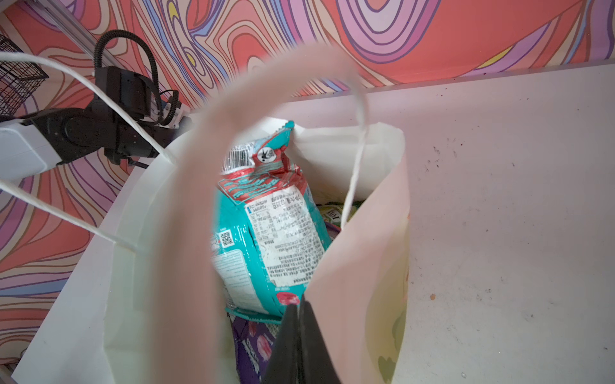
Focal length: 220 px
line length the spot at (454, 248) to the teal snack @ (273, 233) (cm): 28.4
line length the spot at (103, 17) to the spot at (67, 225) (cm): 51.6
line length the spot at (172, 58) to the spot at (219, 79) (cm): 13.5
line length the spot at (544, 146) to the spot at (446, 148) (cm): 12.5
which farther the teal snack @ (273, 233) or the spot at (172, 58): spot at (172, 58)
the spot at (219, 79) distance from lens (cm): 61.8
the spot at (103, 17) observed depth (cm): 54.6
